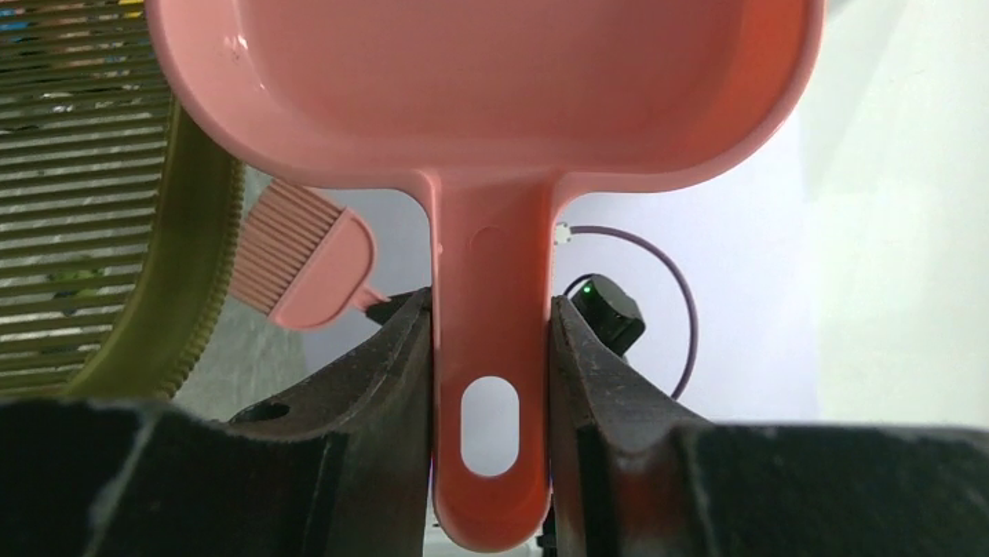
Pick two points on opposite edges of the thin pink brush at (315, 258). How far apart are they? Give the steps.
True size ≈ 11.4 cm
Endpoints: (280, 324), (343, 208)
Size in pixels = √((343 − 280)² + (324 − 208)²) = 132 px
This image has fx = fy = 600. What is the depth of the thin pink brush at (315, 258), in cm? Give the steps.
Distance = focal length × true size / size in pixels = 600 × 11.4 / 132 = 51.8 cm
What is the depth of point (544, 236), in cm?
12.6
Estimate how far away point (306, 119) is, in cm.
13.9
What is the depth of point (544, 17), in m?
0.139
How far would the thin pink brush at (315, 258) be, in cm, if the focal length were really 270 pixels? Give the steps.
Distance = focal length × true size / size in pixels = 270 × 11.4 / 132 = 23.3 cm
